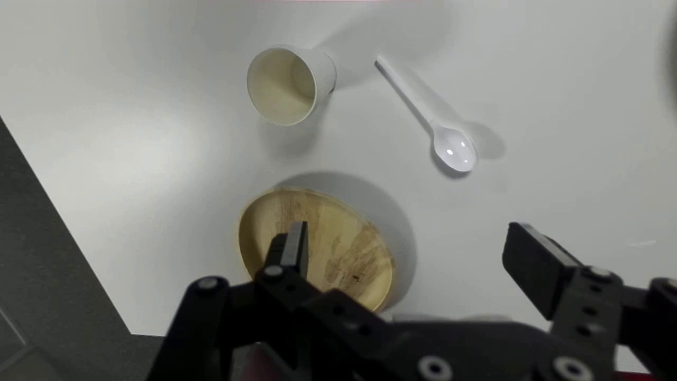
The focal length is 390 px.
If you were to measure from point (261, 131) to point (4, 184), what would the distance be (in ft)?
6.697

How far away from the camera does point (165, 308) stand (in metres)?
0.762

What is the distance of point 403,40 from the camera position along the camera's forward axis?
1.369 feet

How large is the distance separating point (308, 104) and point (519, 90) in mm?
230

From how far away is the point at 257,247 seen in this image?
1.900ft

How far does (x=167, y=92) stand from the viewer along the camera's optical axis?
539 mm

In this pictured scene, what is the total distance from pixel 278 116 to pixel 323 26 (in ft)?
0.384

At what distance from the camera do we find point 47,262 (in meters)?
2.059

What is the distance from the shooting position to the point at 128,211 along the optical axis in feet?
2.196

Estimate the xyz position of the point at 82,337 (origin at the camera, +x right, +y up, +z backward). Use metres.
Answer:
(-1.520, -0.858, -2.291)

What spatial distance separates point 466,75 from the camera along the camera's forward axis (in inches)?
16.30

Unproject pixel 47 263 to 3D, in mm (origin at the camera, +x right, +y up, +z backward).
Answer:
(-1552, -376, -2064)

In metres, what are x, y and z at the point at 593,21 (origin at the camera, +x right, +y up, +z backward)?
(0.236, 0.159, -0.361)

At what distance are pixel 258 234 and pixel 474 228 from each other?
0.300 metres

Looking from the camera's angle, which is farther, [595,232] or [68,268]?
[68,268]

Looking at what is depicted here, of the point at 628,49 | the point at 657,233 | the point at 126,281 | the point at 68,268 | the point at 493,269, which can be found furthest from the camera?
the point at 68,268

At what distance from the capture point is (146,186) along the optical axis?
2.069 ft

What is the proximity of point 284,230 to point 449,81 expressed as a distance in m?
0.297

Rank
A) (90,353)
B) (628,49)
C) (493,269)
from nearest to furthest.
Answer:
1. (628,49)
2. (493,269)
3. (90,353)

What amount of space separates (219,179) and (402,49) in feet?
1.057

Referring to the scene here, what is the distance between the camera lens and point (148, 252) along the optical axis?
0.701 m

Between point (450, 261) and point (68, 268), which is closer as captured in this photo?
point (450, 261)

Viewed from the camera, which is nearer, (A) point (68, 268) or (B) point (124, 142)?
(B) point (124, 142)
